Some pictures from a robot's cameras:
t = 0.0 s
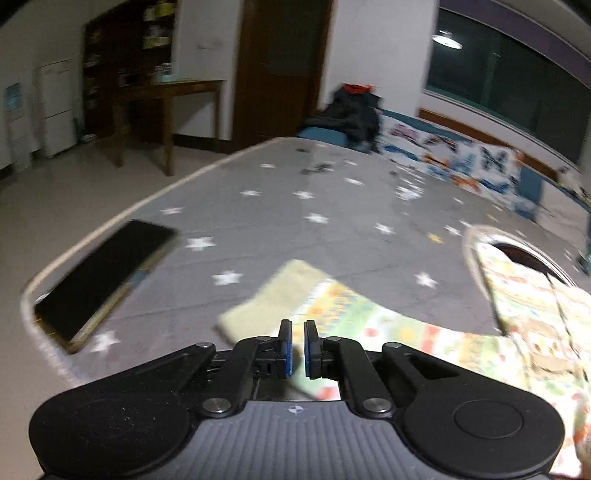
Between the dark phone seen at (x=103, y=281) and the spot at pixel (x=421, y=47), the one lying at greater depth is the spot at pixel (x=421, y=47).
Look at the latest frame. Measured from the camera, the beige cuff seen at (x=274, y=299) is 8.5 inches away.
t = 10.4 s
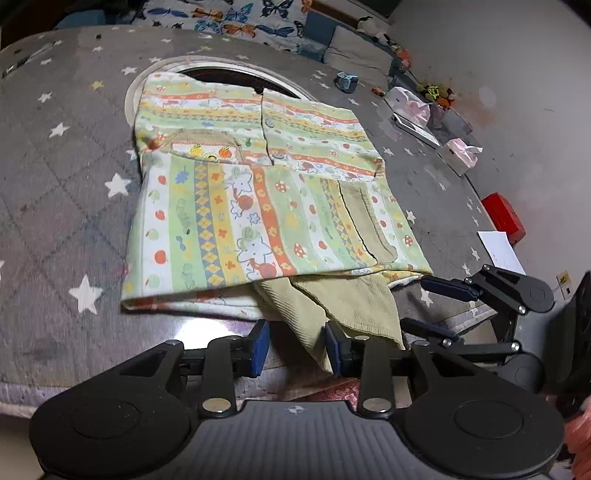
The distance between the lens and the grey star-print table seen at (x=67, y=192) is 6.2 inches.
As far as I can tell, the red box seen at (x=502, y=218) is 48.5 inches from the camera.
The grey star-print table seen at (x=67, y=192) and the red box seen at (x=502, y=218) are 68.4 inches apart.
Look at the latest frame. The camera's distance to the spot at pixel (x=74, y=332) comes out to 4.9 inches.
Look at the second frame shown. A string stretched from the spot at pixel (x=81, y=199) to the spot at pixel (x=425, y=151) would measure 25.4 inches.
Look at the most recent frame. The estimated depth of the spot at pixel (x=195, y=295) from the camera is 6.5 inches.
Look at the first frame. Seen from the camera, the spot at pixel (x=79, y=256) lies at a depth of 8.9 inches.
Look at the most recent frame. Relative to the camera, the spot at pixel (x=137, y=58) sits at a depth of 11.3 inches.
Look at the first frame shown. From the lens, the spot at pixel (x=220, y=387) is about 2.7 inches away.
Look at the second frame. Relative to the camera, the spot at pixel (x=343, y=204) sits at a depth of 10.9 inches.
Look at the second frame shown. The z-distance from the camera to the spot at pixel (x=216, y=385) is 2.7 inches.
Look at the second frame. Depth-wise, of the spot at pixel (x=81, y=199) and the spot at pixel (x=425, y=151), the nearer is the spot at pixel (x=81, y=199).
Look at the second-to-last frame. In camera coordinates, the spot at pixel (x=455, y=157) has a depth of 63.1 inches.
